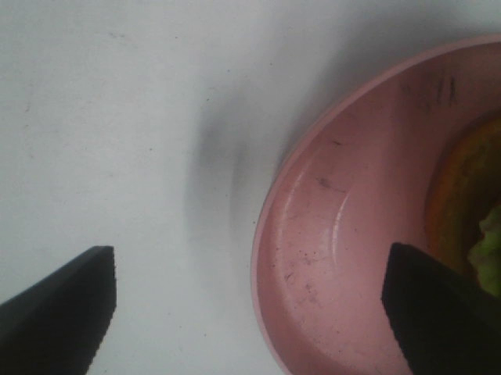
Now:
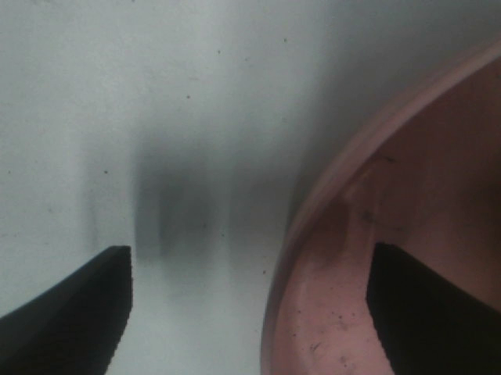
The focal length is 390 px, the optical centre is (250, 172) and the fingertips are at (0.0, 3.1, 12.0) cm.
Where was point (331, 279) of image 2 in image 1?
[299, 226]
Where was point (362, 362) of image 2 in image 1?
[321, 289]
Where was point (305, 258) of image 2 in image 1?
[281, 211]
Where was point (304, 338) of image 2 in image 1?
[280, 269]
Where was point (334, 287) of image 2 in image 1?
[301, 232]
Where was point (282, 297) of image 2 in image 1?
[264, 234]
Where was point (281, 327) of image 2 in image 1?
[264, 258]
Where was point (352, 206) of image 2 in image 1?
[312, 174]
